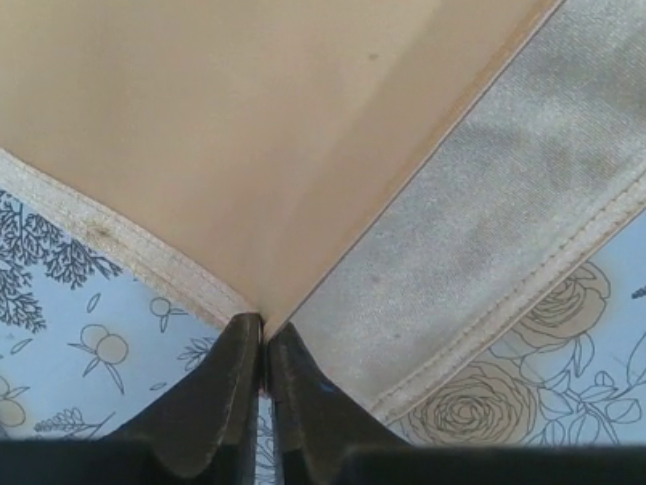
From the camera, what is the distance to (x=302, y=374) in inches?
4.08

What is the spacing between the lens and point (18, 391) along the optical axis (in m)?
0.190

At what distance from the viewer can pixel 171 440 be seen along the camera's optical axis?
0.075 meters

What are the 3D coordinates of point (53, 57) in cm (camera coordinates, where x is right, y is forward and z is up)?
(-6.4, 14.4, 4.4)

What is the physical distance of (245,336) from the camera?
124mm

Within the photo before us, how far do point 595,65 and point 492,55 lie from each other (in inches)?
0.86

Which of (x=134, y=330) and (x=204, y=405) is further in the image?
(x=134, y=330)

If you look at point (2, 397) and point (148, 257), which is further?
point (2, 397)

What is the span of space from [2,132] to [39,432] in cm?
10.1

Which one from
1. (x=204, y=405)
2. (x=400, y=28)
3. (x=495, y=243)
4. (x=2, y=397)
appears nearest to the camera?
(x=204, y=405)

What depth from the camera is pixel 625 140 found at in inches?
5.78

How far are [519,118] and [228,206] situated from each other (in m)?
0.071

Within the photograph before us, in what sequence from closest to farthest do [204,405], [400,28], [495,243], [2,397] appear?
[204,405] < [400,28] < [495,243] < [2,397]

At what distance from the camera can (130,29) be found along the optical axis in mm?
141

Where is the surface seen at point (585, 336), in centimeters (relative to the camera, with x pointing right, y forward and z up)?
(6.8, 16.9, -2.5)

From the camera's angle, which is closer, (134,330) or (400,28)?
(400,28)

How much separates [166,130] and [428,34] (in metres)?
0.064

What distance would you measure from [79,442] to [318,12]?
0.121 metres

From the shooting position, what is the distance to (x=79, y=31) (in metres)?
0.142

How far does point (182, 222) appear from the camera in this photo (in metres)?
0.160

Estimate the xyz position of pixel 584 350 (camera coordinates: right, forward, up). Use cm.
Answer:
(6.8, 17.1, -2.9)

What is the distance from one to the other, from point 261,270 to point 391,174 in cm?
4.2

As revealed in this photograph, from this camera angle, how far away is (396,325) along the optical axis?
0.171m
